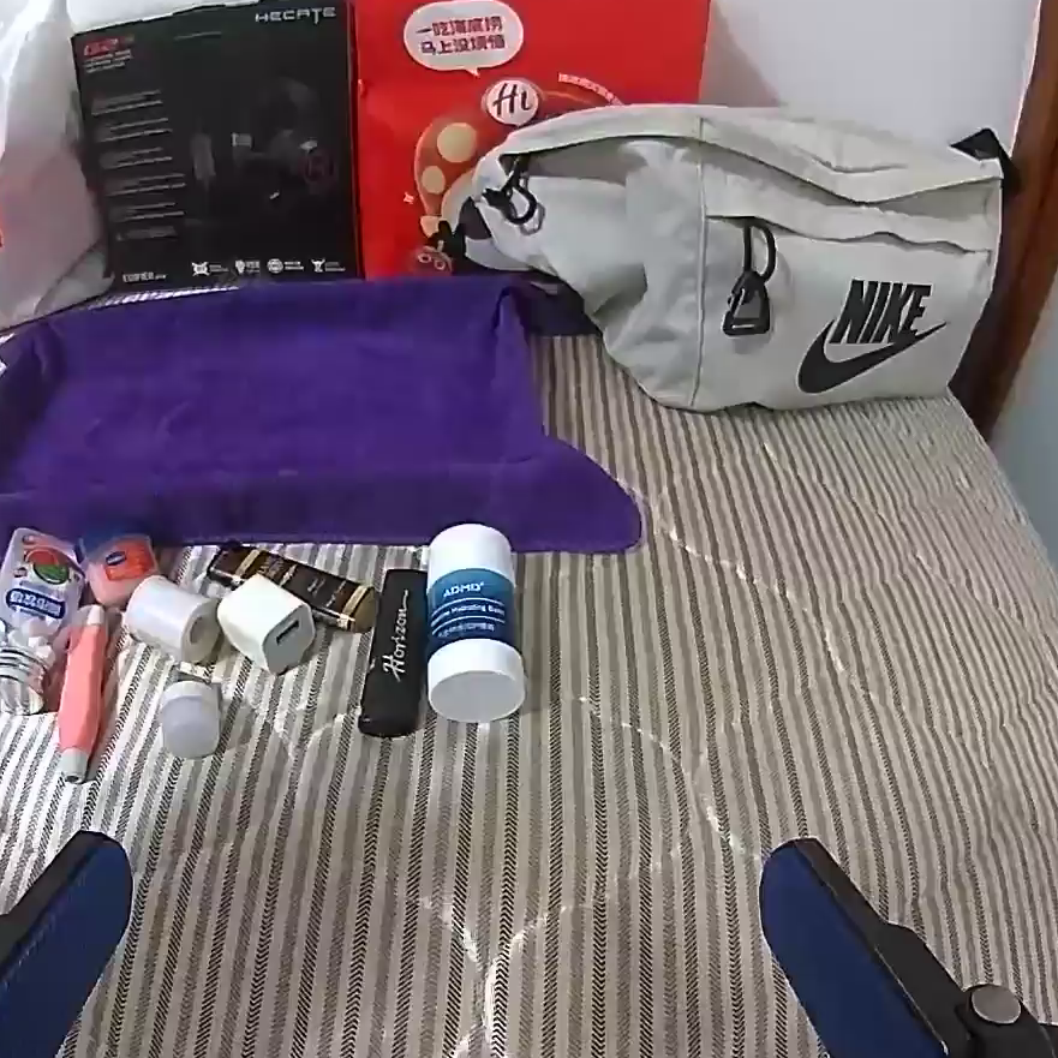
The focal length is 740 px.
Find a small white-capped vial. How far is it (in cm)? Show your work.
Position in the image: (192, 716)
Edge pixels: (191, 676), (191, 760)
Span in pixels = 760 - 676 = 84 px
Real span: about 3.2 cm
Depth = focal length * real span / span in pixels = 740 * 3.2 / 84 = 28.2 cm
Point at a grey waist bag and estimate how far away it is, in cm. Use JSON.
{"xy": [771, 255], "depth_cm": 32.4}
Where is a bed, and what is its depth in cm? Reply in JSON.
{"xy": [853, 675], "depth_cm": 29.9}
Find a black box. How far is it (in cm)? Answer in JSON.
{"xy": [216, 149], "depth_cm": 43.8}
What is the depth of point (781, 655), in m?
0.306
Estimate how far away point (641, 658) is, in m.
0.304
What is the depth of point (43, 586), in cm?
29.2
